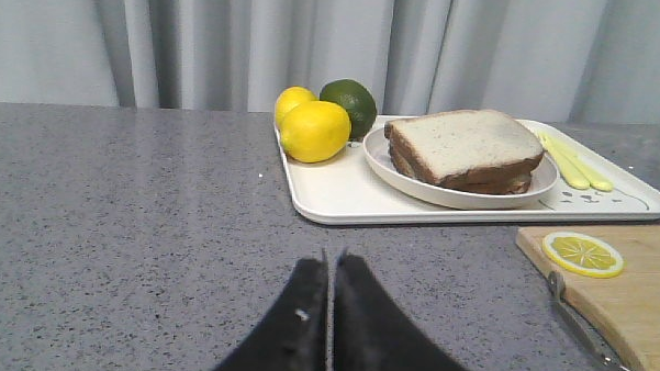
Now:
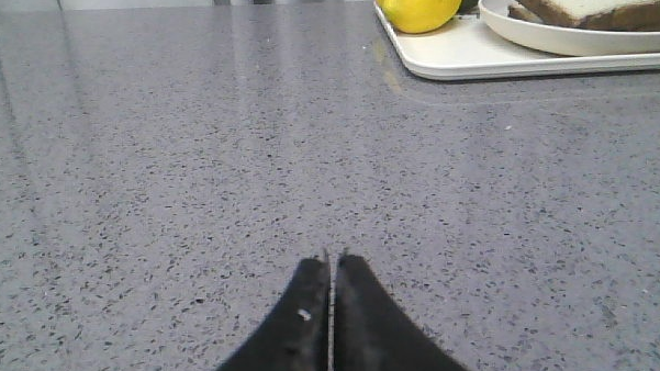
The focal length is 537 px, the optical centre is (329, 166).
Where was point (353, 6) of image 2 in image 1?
[255, 118]
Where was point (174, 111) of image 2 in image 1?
[68, 250]
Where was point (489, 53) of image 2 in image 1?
[368, 194]
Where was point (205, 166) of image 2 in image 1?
[95, 327]
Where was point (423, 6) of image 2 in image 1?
[315, 142]
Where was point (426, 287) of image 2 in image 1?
out of view
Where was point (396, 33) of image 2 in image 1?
[291, 164]
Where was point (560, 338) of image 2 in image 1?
out of view
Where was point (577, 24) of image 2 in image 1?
[438, 183]
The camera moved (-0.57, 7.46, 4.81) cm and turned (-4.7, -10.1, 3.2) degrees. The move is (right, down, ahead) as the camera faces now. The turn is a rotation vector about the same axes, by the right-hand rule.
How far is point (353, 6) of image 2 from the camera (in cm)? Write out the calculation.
Same point in image 1: (255, 118)
Lens distortion: small
With the camera's turn undone = (255, 118) rotated by (4.7, 10.1, -3.2) degrees = (346, 75)
Parallax in y = 75 - 6 = 69 px
Pixels from centre = 75 - 166 = -91 px
Depth = (focal length * move down - pixels from centre * move ahead) / parallax = (537 * 7.46 - (-91) * 4.81) / 69 = (4006.02 - (-437.71)) / 69 = 4443.73 / 69 = 64.4 cm
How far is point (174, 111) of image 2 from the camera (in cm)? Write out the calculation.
Same point in image 1: (68, 250)
Lens distortion: small
With the camera's turn undone = (68, 250) rotated by (4.7, 10.1, -3.2) degrees = (182, 212)
Parallax in y = 212 - 111 = 101 px
Pixels from centre = 212 - 166 = 46 px
Depth = (focal length * move down - pixels from centre * move ahead) / parallax = (537 * 7.46 - 46 * 4.81) / 101 = (4006.02 - 221.26) / 101 = 3784.76 / 101 = 37.5 cm
